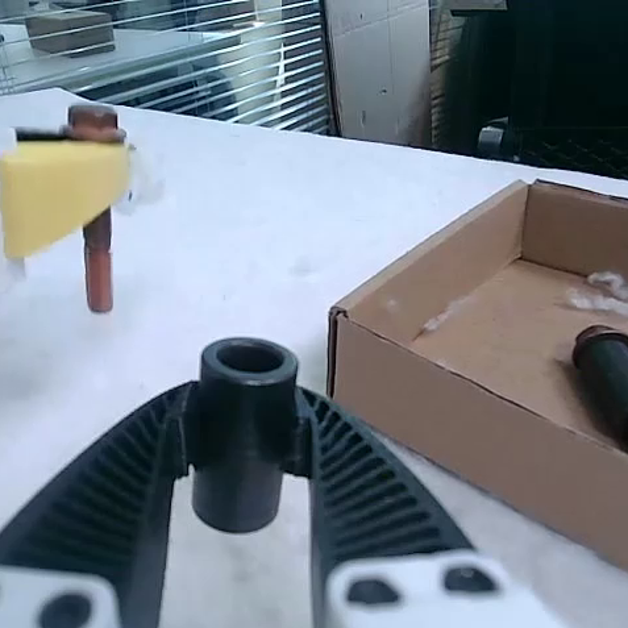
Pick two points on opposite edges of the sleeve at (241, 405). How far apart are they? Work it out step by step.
Actual span ≈ 4.3 cm
Edges: (235, 337), (254, 531)
Span in pixels = √((254 - 235)² + (531 - 337)²) = 195 px
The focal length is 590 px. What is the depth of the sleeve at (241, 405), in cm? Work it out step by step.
Depth = focal length × actual span / span in pixels = 590 × 4.3 / 195 = 13.0 cm
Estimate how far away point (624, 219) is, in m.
0.264
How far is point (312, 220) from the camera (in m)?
0.367
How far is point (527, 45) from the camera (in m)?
0.666
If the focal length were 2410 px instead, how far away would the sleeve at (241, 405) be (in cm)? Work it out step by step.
Depth = focal length × actual span / span in pixels = 2410 × 4.3 / 195 = 53.1 cm
